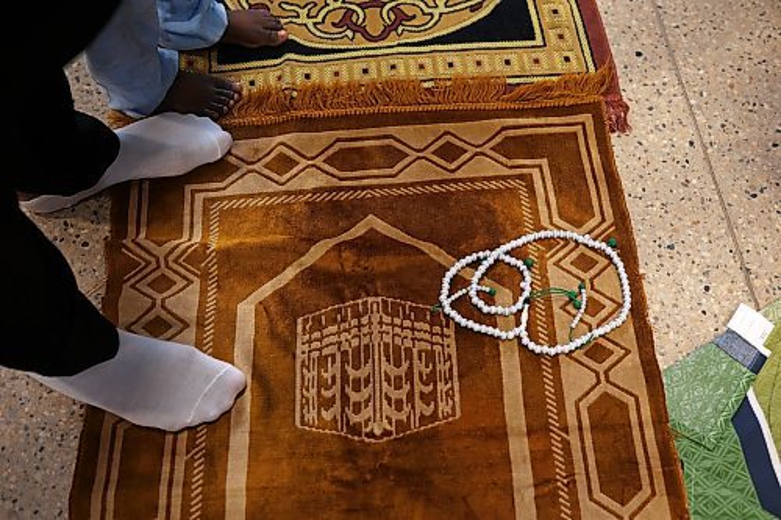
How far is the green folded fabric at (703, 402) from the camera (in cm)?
107.2
